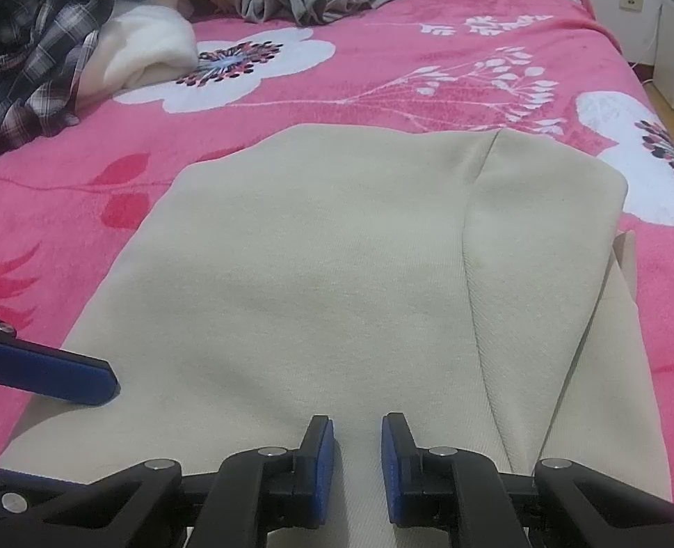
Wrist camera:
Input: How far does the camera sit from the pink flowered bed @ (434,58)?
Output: Depth: 0.469 metres.
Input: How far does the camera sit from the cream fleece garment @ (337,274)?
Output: Depth: 0.198 metres.
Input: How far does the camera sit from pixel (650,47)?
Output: Depth: 1.515 metres.
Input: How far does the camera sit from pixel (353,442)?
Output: Depth: 0.148 metres.
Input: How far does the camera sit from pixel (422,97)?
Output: Depth: 0.411 metres.
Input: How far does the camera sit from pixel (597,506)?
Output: Depth: 0.074 metres.
